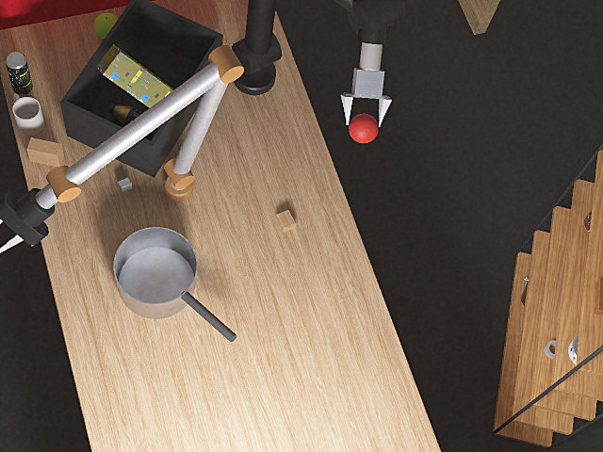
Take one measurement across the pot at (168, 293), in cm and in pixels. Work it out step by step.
True size ~ 17.9 cm
Opposite edges: (133, 312), (195, 280)
Size in pixels = sqrt((195 - 133)**2 + (312 - 280)**2) = 70 px
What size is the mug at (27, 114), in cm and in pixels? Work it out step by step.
True size ~ 9.9 cm
Opposite edges: (24, 97), (32, 134)
Size in pixels = sqrt((32 - 24)**2 + (134 - 97)**2) = 38 px
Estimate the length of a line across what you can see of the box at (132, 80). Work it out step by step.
True size ~ 7.4 cm
Opposite edges: (125, 91), (143, 67)
Size in pixels = sqrt((143 - 125)**2 + (91 - 67)**2) = 30 px
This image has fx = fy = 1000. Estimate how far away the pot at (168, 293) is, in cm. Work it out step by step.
Distance from the camera = focal length * true size / size in pixels = 1000 * 17.9 / 70 = 255.7 cm
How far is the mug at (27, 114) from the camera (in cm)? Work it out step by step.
Distance from the camera = focal length * true size / size in pixels = 1000 * 9.9 / 38 = 260.5 cm
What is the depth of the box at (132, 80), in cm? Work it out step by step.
Distance from the camera = focal length * true size / size in pixels = 1000 * 7.4 / 30 = 246.7 cm
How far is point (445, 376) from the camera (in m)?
3.136
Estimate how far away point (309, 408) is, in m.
2.407
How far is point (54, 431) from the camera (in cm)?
293.1
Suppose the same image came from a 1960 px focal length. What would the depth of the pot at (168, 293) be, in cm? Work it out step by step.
Distance from the camera = focal length * true size / size in pixels = 1960 * 17.9 / 70 = 501.2 cm
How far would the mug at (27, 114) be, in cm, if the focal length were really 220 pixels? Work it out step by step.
Distance from the camera = focal length * true size / size in pixels = 220 * 9.9 / 38 = 57.3 cm
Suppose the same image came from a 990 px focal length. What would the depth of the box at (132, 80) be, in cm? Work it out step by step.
Distance from the camera = focal length * true size / size in pixels = 990 * 7.4 / 30 = 244.2 cm
